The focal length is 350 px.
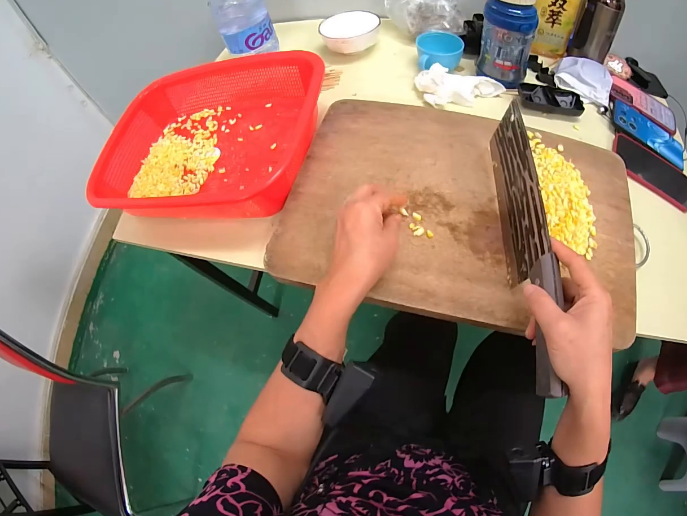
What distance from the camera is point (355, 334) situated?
1.123 metres

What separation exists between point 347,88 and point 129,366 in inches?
52.52

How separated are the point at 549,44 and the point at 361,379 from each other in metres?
0.666

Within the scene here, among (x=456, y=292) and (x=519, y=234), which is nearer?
(x=519, y=234)

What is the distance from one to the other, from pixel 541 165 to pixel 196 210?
17.58 inches

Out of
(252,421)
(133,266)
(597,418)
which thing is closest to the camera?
(597,418)

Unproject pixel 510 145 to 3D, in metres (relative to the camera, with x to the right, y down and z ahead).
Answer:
(0.178, -0.125, 0.332)

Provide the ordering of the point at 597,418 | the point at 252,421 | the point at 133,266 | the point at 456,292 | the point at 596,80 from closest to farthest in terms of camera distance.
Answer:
the point at 597,418 → the point at 252,421 → the point at 456,292 → the point at 596,80 → the point at 133,266

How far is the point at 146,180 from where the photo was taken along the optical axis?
1.661ft

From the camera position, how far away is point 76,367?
4.020ft

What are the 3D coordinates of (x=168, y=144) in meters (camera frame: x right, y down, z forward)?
(-0.315, -0.203, 0.539)

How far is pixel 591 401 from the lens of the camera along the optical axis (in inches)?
7.55

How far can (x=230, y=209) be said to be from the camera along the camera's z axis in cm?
42.0

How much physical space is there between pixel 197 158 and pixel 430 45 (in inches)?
17.06

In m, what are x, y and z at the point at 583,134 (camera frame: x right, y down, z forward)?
(0.375, -0.204, 0.431)

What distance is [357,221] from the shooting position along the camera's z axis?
0.314 m

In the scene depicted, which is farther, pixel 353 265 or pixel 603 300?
pixel 353 265

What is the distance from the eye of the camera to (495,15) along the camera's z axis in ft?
1.260

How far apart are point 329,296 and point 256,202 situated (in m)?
0.171

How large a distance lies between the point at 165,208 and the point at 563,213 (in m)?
0.512

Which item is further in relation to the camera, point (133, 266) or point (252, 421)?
point (133, 266)

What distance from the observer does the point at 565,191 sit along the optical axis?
0.350m

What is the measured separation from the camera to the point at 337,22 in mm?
543
